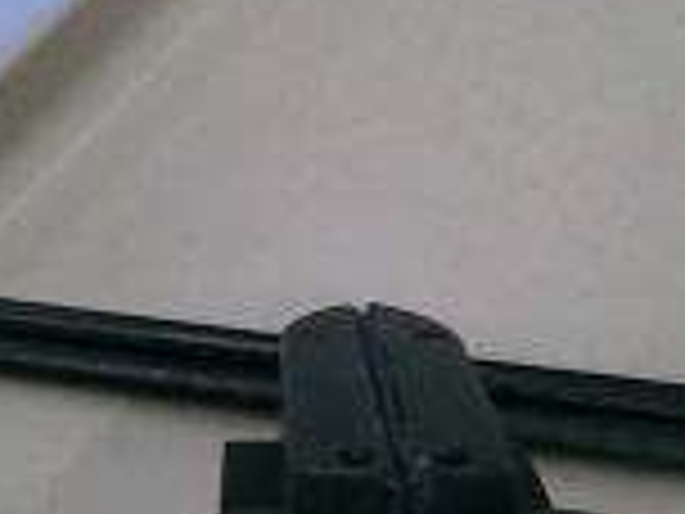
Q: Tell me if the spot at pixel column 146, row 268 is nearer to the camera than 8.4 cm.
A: no
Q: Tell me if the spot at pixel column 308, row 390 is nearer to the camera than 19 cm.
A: yes
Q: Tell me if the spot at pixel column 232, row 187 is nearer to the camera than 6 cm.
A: no
